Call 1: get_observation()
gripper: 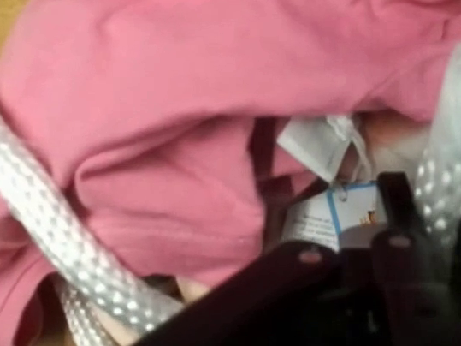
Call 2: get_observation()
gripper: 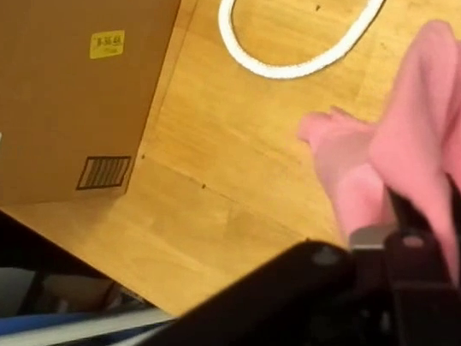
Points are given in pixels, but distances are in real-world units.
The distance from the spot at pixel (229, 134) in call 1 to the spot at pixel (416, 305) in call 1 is 8 cm.
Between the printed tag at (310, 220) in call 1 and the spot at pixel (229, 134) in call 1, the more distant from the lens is the printed tag at (310, 220) in call 1.
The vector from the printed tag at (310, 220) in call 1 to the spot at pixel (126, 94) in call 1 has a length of 7 cm.
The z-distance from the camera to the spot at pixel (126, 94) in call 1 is 17 cm.
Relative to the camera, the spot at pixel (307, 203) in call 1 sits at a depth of 19 cm.
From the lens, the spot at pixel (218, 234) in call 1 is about 18 cm away.
